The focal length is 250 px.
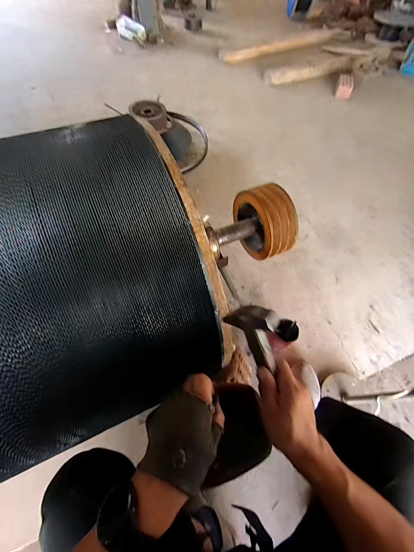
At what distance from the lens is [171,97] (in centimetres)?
183.1

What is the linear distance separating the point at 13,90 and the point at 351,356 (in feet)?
8.549

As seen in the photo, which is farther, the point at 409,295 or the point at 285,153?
the point at 285,153

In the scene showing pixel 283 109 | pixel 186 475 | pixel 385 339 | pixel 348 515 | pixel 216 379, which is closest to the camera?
pixel 186 475

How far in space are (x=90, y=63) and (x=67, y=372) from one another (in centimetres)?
252.3

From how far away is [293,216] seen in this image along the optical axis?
641mm

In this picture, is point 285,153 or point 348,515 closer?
point 348,515

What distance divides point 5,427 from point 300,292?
96.4 centimetres

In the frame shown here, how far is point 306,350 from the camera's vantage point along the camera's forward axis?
0.959 metres

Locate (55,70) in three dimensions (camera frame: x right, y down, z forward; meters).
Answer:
(-1.156, -1.559, 1.924)

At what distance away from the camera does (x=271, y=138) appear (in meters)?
1.493

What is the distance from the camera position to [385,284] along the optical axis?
3.560ft

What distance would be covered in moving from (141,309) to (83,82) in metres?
2.124

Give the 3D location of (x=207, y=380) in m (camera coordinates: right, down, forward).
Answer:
(0.001, 0.134, 0.323)

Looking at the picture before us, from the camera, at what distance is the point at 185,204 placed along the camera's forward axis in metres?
0.361

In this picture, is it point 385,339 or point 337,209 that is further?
point 337,209

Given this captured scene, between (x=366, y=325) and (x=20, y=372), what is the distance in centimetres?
111.7

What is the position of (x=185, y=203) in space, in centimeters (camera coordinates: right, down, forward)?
(-3.1, -10.3, 36.0)

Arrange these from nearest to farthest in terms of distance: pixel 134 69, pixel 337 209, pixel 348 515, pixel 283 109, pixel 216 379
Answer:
pixel 348 515
pixel 216 379
pixel 337 209
pixel 283 109
pixel 134 69

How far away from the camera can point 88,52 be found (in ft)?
6.923

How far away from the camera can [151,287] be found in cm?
58.8

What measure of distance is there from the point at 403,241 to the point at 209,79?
1.751m

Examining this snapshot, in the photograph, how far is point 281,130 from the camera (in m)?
1.526
